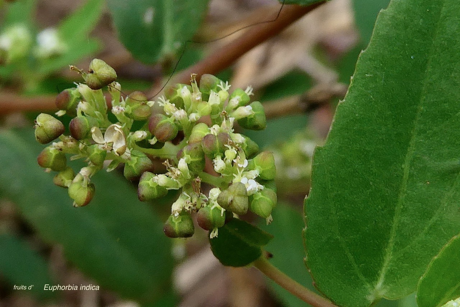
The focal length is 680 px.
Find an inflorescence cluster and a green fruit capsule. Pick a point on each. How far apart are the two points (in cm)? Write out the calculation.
Inflorescence cluster: pixel (165, 142), depth: about 4.3 cm
Green fruit capsule: pixel (234, 198), depth: about 3.8 cm
Difference in the image plane: about 0.5 cm
Depth difference = 4.3 - 3.8 = 0.5 cm
Total distance = sqrt(difference in the image plane^2 + depth difference^2) = sqrt(0.5^2 + 0.5^2) = 0.7 cm
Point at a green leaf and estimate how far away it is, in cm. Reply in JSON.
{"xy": [238, 243], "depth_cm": 4.2}
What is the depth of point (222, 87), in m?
0.044
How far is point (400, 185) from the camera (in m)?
0.042
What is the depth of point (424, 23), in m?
0.040
